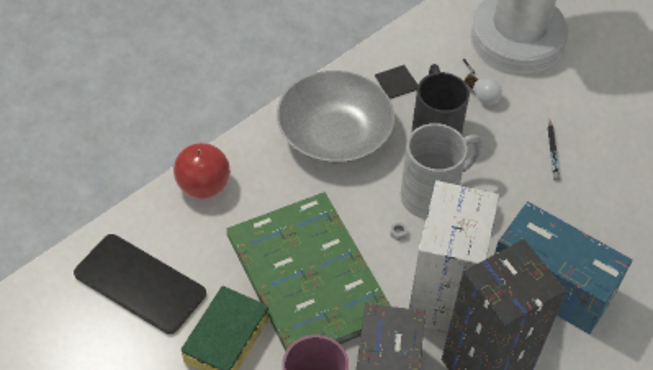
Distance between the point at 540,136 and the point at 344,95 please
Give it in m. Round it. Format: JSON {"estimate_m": 0.27}
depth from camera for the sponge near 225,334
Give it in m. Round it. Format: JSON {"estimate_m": 1.11}
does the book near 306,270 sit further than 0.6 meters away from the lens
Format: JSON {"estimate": true}
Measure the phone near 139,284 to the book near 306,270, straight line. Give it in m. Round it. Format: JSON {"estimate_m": 0.19}
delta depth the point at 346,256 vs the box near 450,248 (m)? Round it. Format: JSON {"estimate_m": 0.16}
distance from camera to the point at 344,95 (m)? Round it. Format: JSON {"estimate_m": 1.34}
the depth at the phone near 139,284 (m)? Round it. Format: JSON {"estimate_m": 1.17}
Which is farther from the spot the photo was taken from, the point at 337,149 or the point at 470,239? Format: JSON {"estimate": "point at 337,149"}
